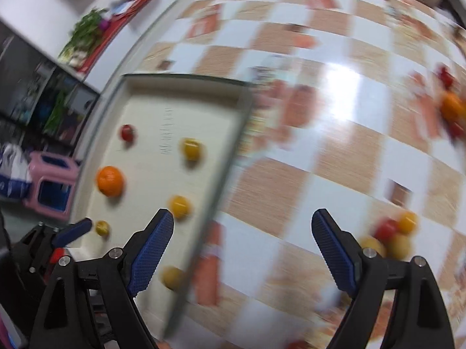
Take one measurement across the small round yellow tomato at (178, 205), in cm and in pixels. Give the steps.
Real span ≈ 2.4 cm
Endpoints: (173, 196), (186, 217)
Apparent span = √((186 − 173)² + (217 − 196)²) = 25 px
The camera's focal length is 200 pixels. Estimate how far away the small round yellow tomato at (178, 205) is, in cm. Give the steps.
Depth = focal length × real span / apparent span = 200 × 2.4 / 25 = 19.2 cm
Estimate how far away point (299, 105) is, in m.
0.197
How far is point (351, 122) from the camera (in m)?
0.177
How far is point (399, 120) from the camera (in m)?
0.162
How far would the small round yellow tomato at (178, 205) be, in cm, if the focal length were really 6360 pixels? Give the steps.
Depth = focal length × real span / apparent span = 6360 × 2.4 / 25 = 610.6 cm
